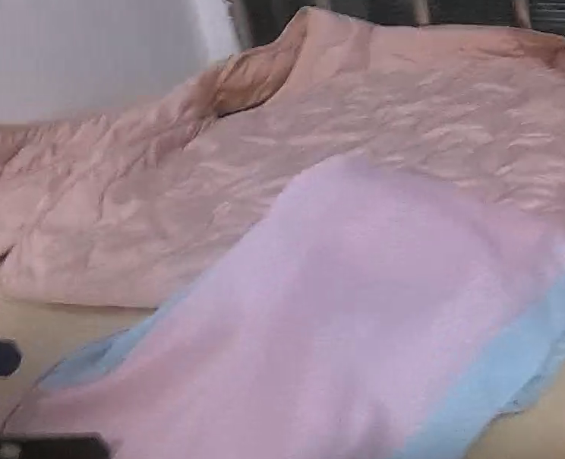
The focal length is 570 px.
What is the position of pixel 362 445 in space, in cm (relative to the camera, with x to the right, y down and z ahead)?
(2.6, 6.8, 16.9)

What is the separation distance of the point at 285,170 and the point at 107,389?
24.1 centimetres

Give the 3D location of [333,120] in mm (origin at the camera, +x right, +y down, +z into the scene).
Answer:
(47, -106, 534)

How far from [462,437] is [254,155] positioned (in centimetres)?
34.3

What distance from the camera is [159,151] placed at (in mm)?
535

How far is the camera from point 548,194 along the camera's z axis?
319mm

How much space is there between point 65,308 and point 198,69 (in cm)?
70.5

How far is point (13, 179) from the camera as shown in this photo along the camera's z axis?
59.7 centimetres

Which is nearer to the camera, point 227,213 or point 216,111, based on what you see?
point 227,213

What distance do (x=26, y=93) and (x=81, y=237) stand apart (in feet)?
1.15

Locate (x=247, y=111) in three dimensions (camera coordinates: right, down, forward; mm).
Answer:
(-39, -135, 630)

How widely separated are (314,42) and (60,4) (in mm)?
339

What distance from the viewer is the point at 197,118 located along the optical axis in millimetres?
605

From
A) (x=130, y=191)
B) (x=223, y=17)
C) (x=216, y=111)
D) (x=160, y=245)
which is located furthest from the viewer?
(x=223, y=17)

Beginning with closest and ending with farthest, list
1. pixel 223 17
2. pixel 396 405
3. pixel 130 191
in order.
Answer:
pixel 396 405 < pixel 130 191 < pixel 223 17

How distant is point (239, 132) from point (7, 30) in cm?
34.0

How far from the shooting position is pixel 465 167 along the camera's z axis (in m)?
0.37

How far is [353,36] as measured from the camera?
697 millimetres

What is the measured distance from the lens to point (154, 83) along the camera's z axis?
2.822 feet

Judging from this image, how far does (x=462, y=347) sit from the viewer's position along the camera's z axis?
7.20 inches

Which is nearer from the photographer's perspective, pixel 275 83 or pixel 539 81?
pixel 539 81

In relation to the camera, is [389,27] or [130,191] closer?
[130,191]

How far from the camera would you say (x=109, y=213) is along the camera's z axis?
1.420ft
